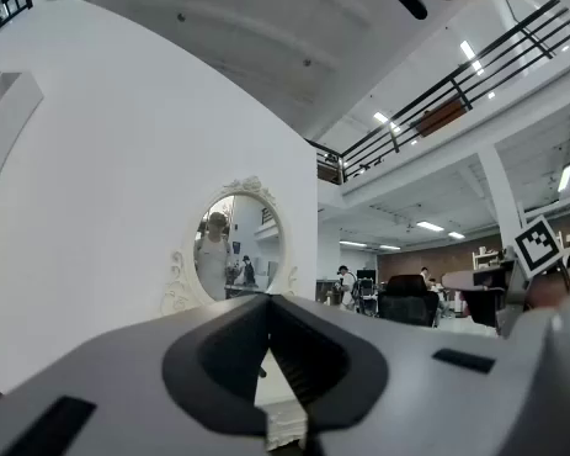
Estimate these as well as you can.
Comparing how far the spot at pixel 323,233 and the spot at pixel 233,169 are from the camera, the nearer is the spot at pixel 233,169.
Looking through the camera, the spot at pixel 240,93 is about 1.10 m away.
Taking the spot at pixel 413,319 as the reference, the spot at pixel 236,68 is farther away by 2.13 m.
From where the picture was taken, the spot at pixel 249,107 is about 1.10 m away.
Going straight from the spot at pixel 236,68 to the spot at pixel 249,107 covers 3.93 m.
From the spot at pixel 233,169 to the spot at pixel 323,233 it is 3.99 m.
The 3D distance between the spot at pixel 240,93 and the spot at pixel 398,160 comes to 2.43 m.
